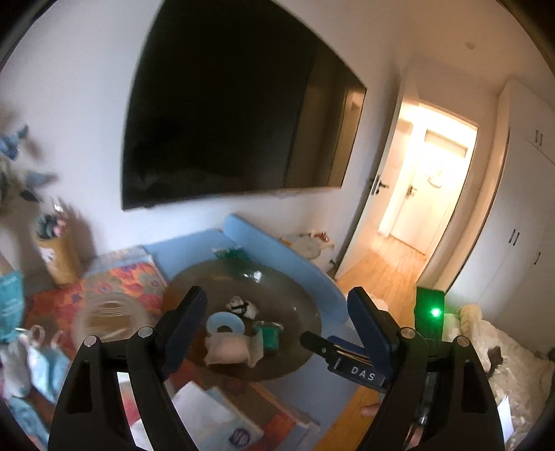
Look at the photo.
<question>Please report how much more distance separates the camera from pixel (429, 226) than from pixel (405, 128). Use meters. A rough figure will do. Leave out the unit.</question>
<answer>1.43</answer>
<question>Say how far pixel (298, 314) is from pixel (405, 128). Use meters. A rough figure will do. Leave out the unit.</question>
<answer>1.99</answer>
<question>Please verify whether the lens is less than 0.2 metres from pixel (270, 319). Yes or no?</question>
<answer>no</answer>
